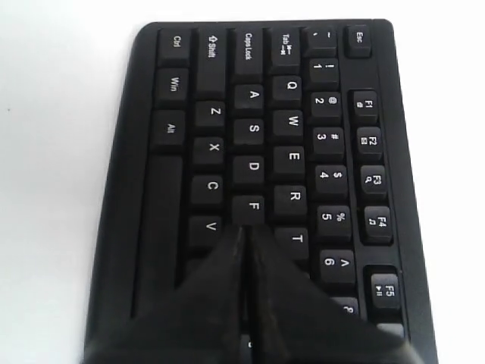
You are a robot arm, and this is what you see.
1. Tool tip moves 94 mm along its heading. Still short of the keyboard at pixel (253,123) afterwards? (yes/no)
no
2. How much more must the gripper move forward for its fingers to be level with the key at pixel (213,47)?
10.1 cm
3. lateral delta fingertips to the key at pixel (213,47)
1.5 cm to the left
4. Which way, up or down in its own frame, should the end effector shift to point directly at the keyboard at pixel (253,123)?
up
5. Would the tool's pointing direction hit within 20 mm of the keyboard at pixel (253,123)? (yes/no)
no
